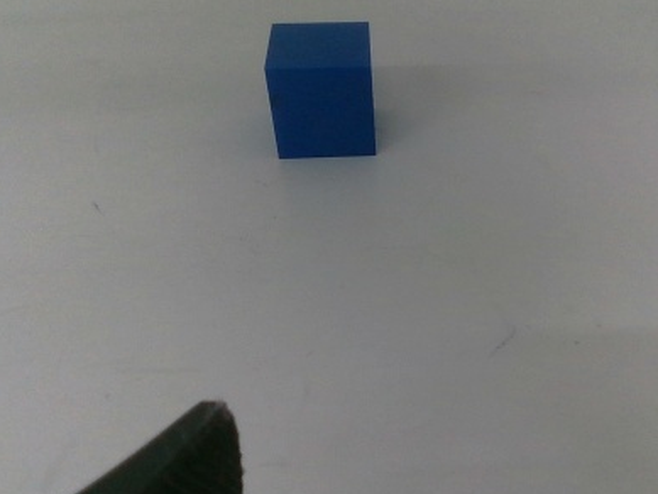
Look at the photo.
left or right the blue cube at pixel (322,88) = left
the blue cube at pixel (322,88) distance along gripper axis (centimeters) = 27
